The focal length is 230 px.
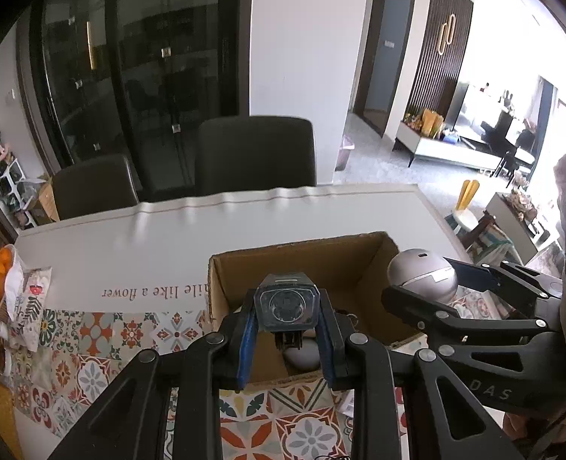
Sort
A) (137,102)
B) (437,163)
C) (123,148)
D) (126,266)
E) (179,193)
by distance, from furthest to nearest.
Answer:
(437,163), (179,193), (123,148), (137,102), (126,266)

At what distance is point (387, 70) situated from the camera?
8.138 ft

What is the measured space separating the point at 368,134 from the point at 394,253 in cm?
287.0

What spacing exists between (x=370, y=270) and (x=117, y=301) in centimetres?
46.8

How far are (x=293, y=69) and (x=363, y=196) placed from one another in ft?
2.994

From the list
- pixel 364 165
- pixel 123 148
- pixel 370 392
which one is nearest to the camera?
pixel 370 392

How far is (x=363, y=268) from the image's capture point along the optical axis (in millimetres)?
353

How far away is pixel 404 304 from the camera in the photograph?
0.379 ft

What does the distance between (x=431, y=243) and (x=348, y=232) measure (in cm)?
22.8

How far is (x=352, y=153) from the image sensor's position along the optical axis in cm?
224.4

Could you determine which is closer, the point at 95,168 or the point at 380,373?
the point at 380,373

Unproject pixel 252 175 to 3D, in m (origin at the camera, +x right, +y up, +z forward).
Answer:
(-0.095, 0.172, 0.706)

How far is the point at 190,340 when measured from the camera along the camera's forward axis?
0.322 m

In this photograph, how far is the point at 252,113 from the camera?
1.192m

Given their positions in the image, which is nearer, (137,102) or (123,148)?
(137,102)

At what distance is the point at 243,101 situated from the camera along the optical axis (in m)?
1.118

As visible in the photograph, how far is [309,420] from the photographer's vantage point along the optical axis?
0.818 feet

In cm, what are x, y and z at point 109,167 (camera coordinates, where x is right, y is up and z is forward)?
(-48.8, 17.9, 49.8)

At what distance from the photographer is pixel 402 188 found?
635 mm

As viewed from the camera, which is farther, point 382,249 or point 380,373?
point 382,249

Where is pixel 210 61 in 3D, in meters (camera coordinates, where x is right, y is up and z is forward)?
(-0.405, 0.941, 0.984)

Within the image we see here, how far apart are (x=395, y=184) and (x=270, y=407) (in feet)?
2.171

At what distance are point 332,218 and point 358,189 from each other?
151 mm
